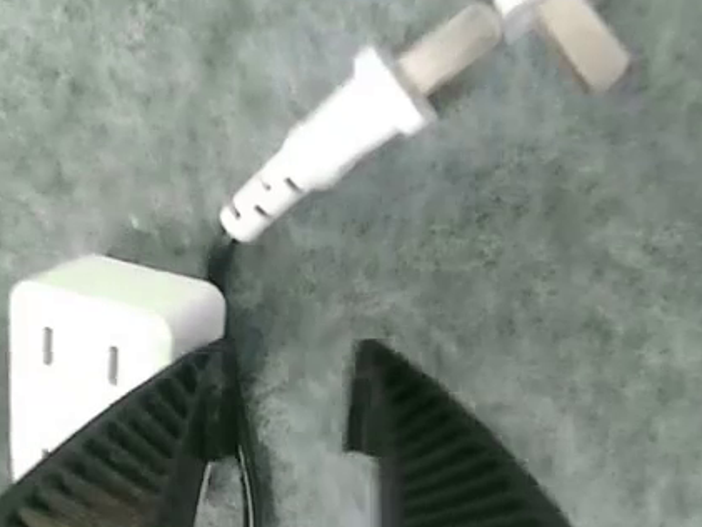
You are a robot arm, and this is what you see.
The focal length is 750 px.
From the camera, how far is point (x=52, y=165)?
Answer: 5.2 inches
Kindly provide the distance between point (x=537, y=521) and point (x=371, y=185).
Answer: 2.4 inches
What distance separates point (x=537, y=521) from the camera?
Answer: 3.6 inches
